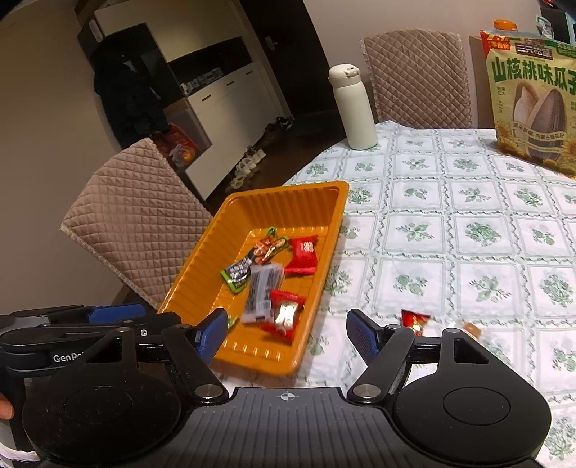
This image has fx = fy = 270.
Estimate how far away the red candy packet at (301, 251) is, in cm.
37.2
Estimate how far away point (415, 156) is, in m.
0.454
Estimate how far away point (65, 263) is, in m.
1.409
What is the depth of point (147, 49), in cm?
148.0
